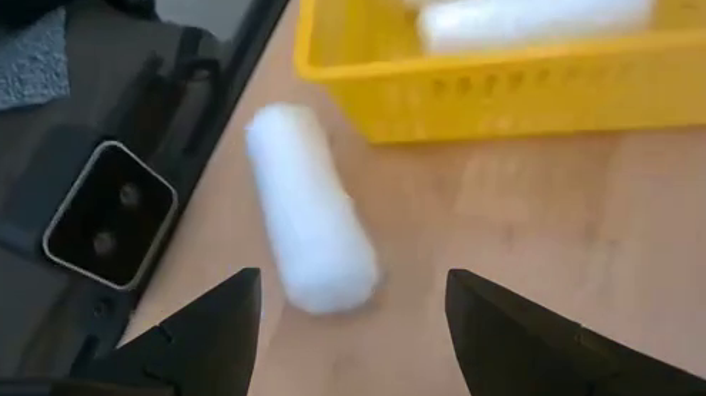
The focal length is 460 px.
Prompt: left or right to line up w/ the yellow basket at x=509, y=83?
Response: right

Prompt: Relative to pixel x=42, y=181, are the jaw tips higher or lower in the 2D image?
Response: lower

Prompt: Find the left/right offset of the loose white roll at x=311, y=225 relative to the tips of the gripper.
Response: left: 1.3 centimetres

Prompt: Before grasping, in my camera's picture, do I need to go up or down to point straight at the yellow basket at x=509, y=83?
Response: up

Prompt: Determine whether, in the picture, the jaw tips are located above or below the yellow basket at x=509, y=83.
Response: below

